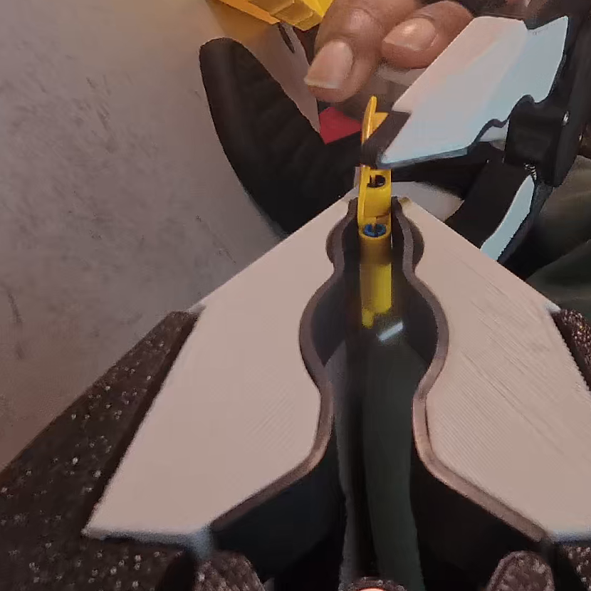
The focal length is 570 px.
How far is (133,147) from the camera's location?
22.8 centimetres

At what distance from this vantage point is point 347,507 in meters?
0.262

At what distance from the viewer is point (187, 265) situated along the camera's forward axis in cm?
22.8

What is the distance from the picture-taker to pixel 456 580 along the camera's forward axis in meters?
0.221

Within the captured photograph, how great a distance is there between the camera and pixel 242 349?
0.300 feet

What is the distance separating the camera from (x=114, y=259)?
18.9 cm

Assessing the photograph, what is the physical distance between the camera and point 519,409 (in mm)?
76

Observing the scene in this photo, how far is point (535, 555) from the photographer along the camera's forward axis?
0.201 ft

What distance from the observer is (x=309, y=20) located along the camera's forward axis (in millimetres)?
538
